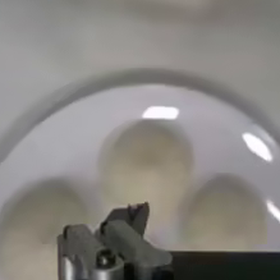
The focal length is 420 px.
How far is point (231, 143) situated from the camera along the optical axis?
1.297 feet

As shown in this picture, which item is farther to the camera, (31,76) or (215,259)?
(31,76)

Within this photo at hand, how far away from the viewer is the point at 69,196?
0.38 m

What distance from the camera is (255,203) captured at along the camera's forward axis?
39.4 cm

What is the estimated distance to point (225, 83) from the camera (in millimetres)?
404

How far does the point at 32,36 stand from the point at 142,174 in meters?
0.16

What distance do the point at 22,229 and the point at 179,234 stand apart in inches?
5.25

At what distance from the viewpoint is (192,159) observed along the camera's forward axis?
393mm

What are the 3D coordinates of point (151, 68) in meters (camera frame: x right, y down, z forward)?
(0.012, -0.069, 0.404)

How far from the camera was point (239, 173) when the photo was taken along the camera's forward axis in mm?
395

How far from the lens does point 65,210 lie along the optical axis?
376 millimetres

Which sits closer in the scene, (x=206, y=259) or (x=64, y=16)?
(x=206, y=259)

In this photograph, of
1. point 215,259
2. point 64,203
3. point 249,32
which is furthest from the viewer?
point 249,32

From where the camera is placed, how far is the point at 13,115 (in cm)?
39.5

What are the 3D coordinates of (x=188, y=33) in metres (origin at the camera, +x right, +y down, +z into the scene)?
(0.049, -0.106, 0.410)

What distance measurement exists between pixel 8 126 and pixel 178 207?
168 mm

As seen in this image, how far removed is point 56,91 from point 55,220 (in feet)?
0.38
